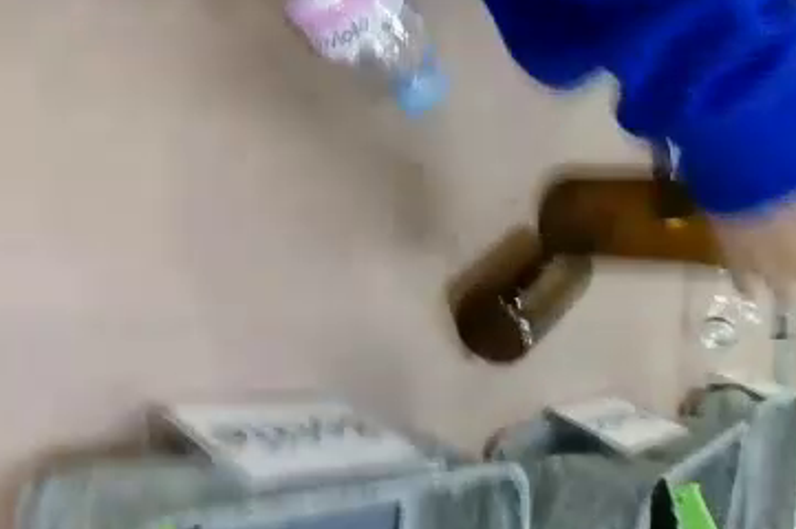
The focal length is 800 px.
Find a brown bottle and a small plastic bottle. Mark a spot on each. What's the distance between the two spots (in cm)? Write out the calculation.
Brown bottle: at (517, 292), depth ≈ 50.7 cm
Small plastic bottle: at (347, 1), depth ≈ 37.9 cm
Difference across the image ≈ 17.6 cm
Depth difference = 50.7 - 37.9 = 12.8 cm
Total distance = √(difference across the image² + depth difference²) = √(17.6² + 12.8²) = 21.8 cm
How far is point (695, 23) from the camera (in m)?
0.271
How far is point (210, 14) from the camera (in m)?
0.374
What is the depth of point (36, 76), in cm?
30.7
